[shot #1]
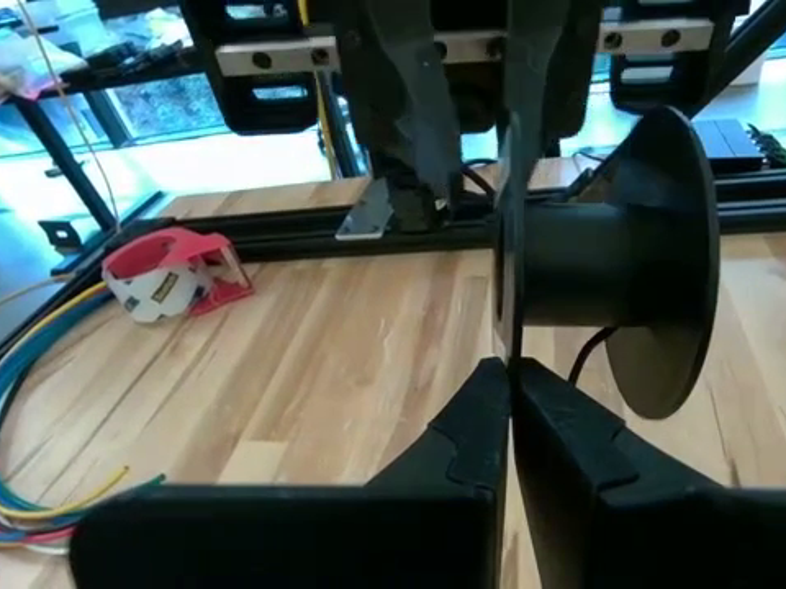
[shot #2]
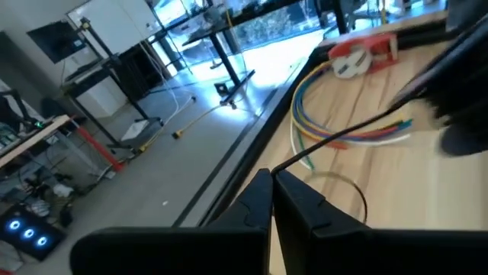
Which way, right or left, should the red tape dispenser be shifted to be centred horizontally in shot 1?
right
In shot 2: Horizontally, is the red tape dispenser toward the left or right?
right
